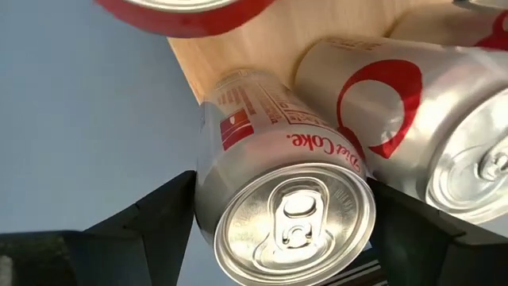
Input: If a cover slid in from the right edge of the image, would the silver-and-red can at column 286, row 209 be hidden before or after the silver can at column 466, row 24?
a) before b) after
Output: b
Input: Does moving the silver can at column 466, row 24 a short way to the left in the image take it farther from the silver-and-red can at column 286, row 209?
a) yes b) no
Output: b
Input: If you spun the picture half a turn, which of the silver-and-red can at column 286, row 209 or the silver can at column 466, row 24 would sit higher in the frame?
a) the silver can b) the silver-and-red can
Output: b
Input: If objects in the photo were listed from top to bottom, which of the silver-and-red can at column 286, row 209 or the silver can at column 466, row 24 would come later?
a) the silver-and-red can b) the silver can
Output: a
